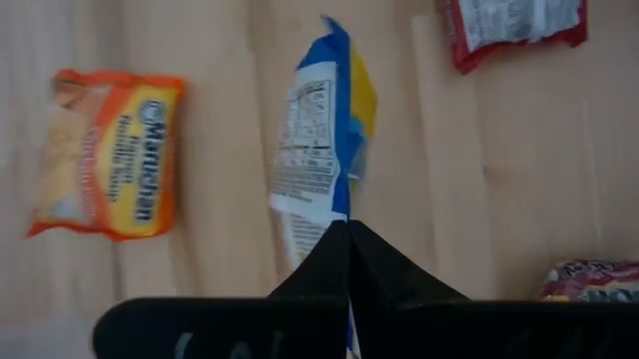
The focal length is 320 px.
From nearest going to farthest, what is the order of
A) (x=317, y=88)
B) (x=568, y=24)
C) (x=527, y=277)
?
1. (x=317, y=88)
2. (x=568, y=24)
3. (x=527, y=277)

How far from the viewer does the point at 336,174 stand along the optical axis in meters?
0.123

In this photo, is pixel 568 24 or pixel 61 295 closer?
pixel 568 24

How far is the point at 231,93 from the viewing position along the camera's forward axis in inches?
11.02

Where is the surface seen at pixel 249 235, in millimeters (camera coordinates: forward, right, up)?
(280, -63, -46)

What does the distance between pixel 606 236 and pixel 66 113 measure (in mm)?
455

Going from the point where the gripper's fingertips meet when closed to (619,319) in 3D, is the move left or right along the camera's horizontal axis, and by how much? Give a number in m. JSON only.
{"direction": "right", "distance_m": 0.022}

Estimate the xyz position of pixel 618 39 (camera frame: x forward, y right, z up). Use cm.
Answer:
(26.8, 24.8, 12.0)

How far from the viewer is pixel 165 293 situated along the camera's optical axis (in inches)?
11.15

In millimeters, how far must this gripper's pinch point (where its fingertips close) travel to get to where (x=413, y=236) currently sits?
181

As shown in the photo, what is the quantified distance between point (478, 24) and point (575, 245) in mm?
200

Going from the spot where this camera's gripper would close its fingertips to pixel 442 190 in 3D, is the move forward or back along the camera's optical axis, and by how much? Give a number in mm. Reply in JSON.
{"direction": "forward", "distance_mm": 164}

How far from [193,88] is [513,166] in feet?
0.929

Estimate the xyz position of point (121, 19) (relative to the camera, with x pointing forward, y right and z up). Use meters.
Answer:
(0.283, -0.177, 0.145)

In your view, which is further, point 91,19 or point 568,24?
point 91,19

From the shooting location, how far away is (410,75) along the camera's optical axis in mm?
274

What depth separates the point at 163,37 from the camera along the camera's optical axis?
28.2cm

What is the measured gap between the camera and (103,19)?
0.931 ft

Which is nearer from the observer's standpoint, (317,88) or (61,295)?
(317,88)

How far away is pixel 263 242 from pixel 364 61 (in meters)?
0.179

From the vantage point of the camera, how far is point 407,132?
275mm

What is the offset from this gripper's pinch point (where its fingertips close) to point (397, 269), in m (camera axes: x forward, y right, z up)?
(-0.039, 0.006, 0.000)

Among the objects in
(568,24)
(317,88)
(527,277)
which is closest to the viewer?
(317,88)

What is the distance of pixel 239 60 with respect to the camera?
0.279 meters

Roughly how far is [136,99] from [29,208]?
14.9 cm

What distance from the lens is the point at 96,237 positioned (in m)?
0.285

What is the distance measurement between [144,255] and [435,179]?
262 mm
